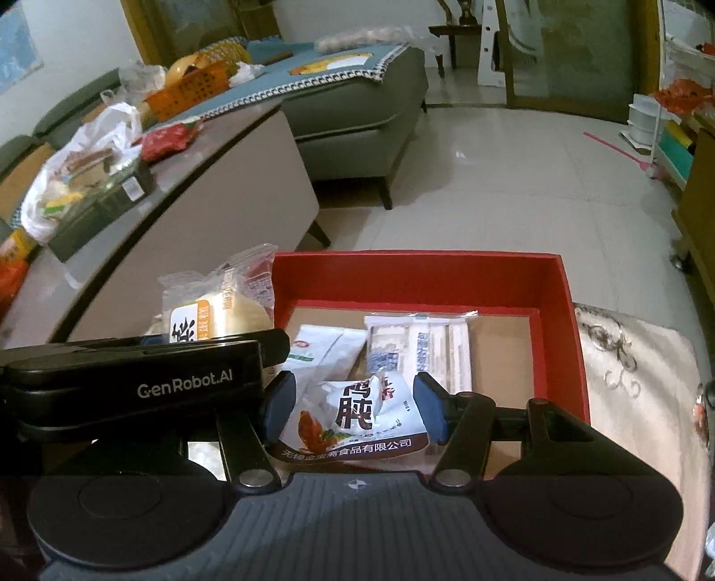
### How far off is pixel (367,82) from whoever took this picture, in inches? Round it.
about 24 in

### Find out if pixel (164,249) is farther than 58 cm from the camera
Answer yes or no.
no

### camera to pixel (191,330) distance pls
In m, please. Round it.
about 0.16 m

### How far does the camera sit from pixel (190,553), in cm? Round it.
about 3 cm

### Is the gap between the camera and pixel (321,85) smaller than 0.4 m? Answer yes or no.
no

